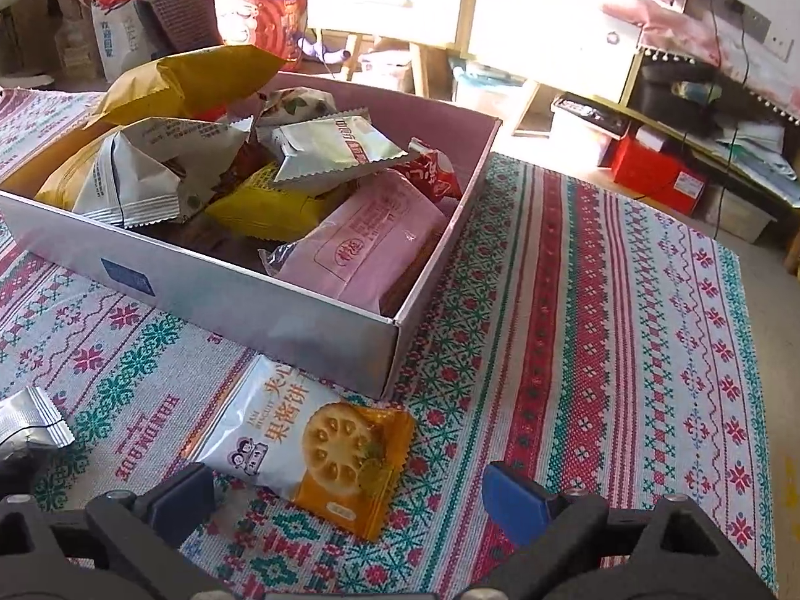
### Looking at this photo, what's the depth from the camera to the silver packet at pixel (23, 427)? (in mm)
It's 143mm away.

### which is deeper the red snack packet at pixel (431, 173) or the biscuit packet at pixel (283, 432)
I'd go with the red snack packet.

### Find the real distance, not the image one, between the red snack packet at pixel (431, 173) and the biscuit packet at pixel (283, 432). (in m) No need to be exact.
I get 0.16m.

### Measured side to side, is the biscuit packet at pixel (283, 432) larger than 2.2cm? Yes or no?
Yes.

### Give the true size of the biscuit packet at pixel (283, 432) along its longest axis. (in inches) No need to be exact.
Roughly 3in at its longest.

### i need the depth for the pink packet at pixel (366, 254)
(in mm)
About 168mm from the camera.

